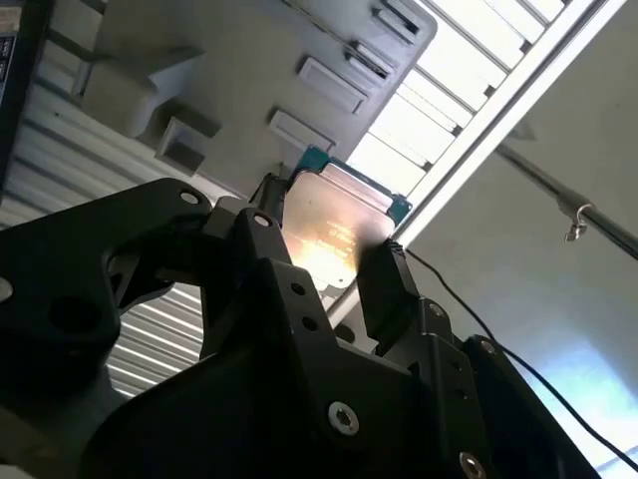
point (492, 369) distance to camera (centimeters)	10.3
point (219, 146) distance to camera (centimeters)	34.4
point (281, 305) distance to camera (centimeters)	7.9
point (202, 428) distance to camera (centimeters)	6.0
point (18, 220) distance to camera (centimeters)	38.4
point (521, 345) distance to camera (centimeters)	167.7
